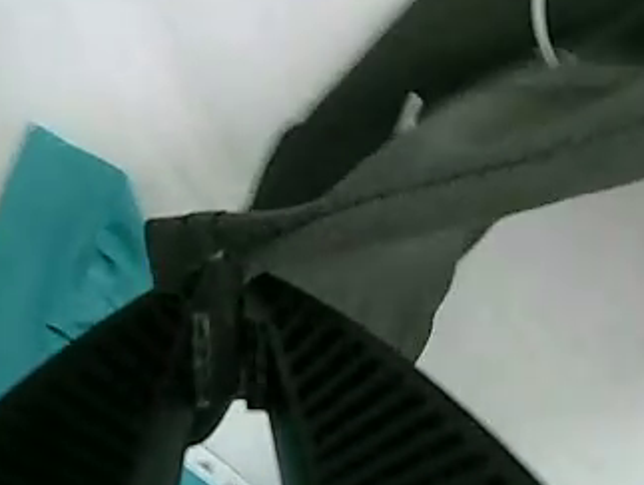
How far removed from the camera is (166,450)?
106 millimetres

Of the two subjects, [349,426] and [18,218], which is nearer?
[349,426]

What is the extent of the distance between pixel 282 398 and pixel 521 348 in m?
0.20

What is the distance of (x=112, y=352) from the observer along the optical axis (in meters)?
0.11

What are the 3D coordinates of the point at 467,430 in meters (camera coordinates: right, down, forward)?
(0.015, 0.019, 0.099)

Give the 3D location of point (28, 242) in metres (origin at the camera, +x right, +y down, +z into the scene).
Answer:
(-0.104, 0.000, 0.319)

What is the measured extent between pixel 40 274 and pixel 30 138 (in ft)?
0.16

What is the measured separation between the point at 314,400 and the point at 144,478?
0.067ft

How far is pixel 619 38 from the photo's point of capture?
0.26 m

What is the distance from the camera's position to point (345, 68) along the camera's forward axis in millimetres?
296

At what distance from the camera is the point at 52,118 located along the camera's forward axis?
319 mm

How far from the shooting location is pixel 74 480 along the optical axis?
0.09m

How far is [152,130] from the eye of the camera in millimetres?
311

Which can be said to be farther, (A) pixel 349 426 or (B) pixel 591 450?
(B) pixel 591 450

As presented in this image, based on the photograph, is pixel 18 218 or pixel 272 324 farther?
pixel 18 218

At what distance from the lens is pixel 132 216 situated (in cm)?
31.0

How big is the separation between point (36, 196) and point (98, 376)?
0.745 feet

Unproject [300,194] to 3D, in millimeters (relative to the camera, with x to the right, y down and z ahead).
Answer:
(-7, -16, 303)

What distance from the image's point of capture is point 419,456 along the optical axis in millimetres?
95

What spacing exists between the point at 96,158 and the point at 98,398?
0.727 feet

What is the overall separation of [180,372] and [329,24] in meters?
0.20
